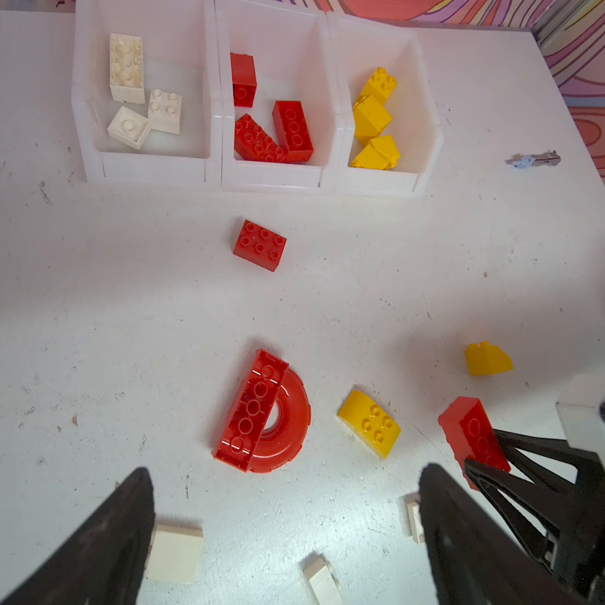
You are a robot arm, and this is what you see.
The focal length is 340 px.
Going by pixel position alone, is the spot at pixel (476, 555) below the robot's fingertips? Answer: Yes.
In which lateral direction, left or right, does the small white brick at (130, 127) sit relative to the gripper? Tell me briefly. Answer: Left!
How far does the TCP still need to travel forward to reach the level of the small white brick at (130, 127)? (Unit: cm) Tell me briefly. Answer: Around 32.4 cm to go.
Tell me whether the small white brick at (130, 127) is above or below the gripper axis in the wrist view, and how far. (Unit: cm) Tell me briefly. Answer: Estimate: 7.7 cm up.
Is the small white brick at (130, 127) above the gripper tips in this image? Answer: Yes.
